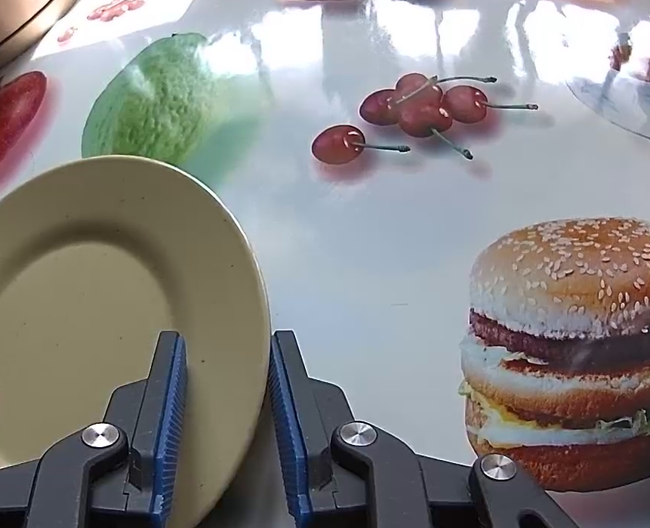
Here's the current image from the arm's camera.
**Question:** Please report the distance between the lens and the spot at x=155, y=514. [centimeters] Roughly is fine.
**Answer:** 7 centimeters

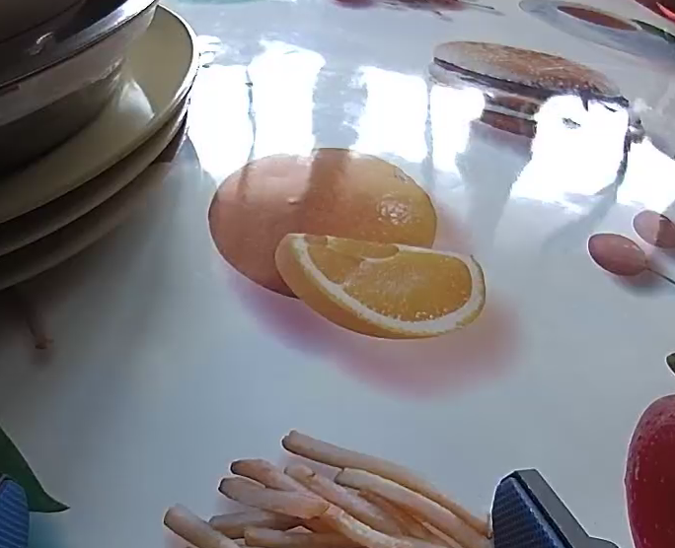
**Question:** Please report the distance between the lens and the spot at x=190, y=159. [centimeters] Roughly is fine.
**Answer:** 19 centimeters

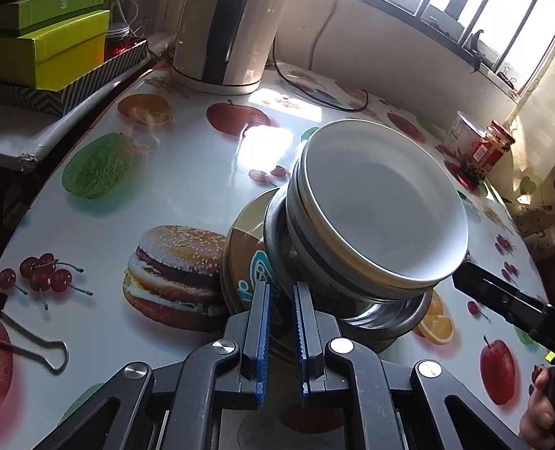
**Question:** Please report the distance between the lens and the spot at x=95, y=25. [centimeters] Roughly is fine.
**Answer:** 26 centimeters

